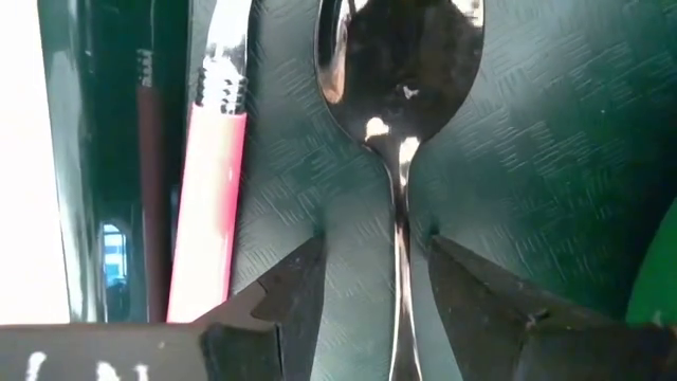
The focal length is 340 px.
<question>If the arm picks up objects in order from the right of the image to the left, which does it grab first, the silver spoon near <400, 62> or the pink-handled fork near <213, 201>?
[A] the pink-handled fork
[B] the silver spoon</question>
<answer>[B]</answer>
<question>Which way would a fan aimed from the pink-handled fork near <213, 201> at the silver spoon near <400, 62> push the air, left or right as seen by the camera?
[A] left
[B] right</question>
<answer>[B]</answer>
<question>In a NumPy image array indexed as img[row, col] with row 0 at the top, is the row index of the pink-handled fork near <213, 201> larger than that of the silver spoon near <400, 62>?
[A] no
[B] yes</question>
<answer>[B]</answer>
